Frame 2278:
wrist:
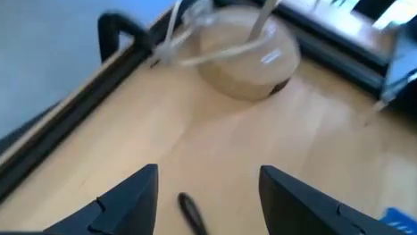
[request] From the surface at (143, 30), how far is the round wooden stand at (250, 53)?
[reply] 6 inches
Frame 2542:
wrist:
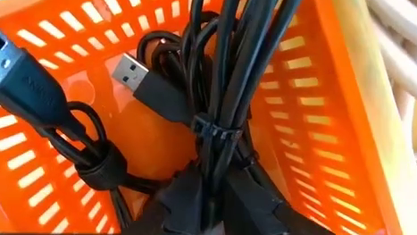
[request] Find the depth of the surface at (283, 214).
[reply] 3 inches
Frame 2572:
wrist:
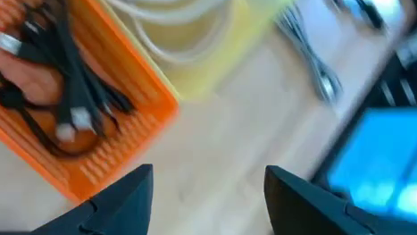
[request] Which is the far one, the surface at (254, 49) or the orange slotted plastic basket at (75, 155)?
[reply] the surface at (254, 49)
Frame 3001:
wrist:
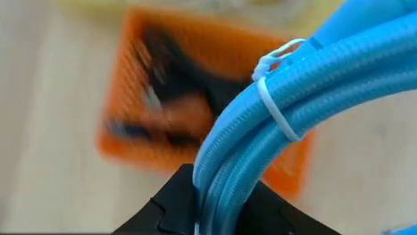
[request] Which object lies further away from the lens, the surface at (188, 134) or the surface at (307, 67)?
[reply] the surface at (188, 134)
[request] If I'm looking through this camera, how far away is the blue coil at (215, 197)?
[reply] 3 inches
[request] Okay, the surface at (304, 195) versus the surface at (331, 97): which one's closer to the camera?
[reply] the surface at (331, 97)
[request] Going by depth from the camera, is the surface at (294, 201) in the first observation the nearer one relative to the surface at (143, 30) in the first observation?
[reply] yes
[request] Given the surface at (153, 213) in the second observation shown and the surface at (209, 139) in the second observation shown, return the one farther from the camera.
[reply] the surface at (209, 139) in the second observation shown
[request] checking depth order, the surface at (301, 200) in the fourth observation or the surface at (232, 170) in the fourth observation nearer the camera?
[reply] the surface at (232, 170) in the fourth observation
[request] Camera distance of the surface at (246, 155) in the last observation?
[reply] 3 inches
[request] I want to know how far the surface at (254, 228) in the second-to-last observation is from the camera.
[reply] 15 inches
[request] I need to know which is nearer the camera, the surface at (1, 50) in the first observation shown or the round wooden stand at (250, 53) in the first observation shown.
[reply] the round wooden stand at (250, 53) in the first observation shown
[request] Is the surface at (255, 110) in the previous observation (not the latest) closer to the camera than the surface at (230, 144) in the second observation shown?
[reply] no
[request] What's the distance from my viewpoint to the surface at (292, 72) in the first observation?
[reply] 16 inches
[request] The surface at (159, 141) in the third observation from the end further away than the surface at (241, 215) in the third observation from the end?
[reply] yes
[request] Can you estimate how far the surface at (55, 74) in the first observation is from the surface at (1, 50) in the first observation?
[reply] 11 inches
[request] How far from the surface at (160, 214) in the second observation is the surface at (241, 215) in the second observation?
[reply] 1 inch
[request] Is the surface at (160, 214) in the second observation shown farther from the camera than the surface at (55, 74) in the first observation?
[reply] no
